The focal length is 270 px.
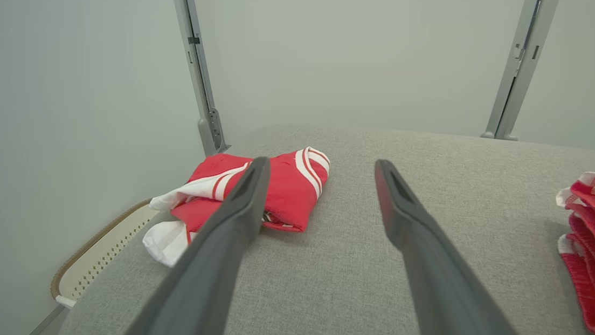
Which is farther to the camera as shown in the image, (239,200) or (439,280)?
(239,200)

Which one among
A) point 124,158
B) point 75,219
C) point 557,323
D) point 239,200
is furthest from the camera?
point 124,158

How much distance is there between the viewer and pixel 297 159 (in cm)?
34.9

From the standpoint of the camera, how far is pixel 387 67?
0.76 m

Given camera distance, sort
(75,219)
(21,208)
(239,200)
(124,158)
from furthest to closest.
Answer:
(124,158)
(75,219)
(21,208)
(239,200)

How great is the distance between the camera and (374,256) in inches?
10.35

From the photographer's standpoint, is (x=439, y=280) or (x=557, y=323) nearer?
(x=439, y=280)

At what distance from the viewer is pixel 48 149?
1.603ft

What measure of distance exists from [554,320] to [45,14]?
2.631 feet

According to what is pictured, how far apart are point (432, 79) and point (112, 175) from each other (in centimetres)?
88.0

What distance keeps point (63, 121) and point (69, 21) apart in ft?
0.62

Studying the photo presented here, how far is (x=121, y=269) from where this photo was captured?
294mm

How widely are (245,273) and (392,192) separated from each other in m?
0.22

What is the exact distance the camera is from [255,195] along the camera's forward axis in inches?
3.39

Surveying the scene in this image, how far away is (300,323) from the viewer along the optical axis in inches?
8.82

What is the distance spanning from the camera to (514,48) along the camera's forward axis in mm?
638

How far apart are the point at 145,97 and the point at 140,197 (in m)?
0.26

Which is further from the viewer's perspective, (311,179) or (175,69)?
(175,69)

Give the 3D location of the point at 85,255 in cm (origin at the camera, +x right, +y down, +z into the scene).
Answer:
(-44.2, 18.5, 56.8)

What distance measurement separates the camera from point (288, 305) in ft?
0.77

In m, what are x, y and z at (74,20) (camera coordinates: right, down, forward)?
(-0.428, -0.281, 0.493)

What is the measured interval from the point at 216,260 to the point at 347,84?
834mm

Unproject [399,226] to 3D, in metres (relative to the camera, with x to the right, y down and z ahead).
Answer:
(0.032, 0.019, 0.082)
